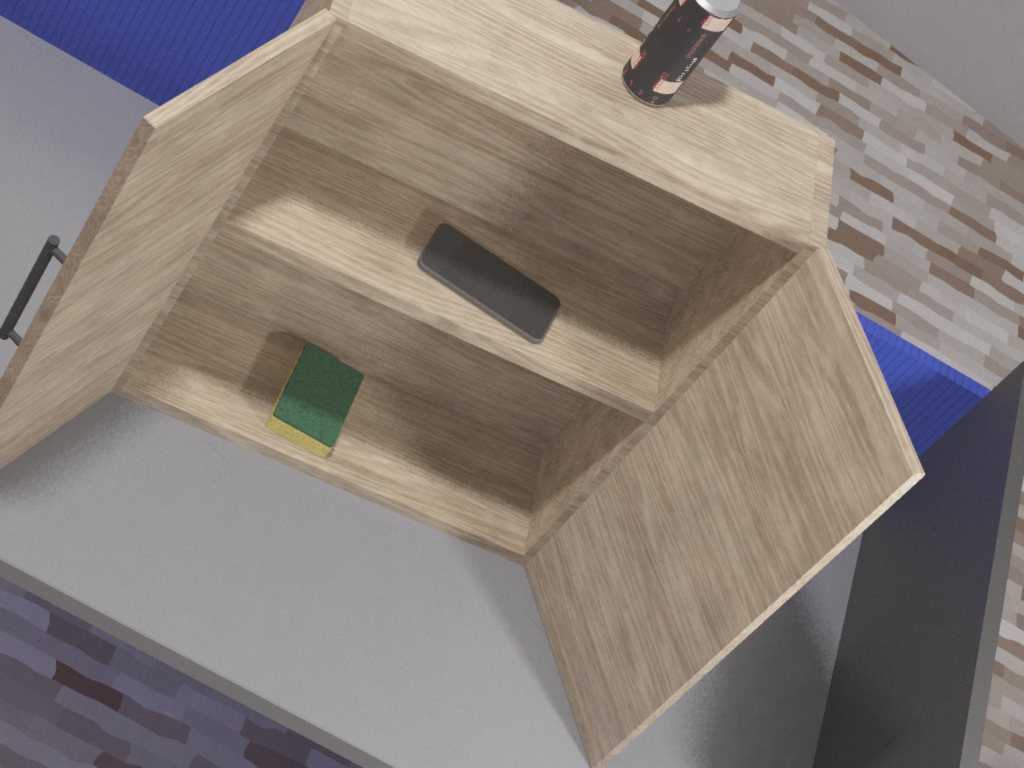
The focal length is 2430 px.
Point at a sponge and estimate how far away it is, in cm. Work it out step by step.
Pixel: (315, 400)
Endpoints: (284, 384), (346, 415)
Span in pixels = √((346 - 284)² + (415 - 384)²) = 69 px
Physical span ≈ 7.6 cm
Depth = focal length · physical span / span in pixels = 2430 · 7.6 / 69 = 267.7 cm
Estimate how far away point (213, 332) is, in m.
2.645
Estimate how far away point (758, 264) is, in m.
2.353
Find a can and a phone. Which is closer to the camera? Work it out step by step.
Can: at (676, 47), depth ≈ 219.3 cm
Phone: at (489, 283), depth ≈ 244.3 cm
Comparison: 219.3 < 244.3
Closer: can
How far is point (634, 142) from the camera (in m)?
2.215
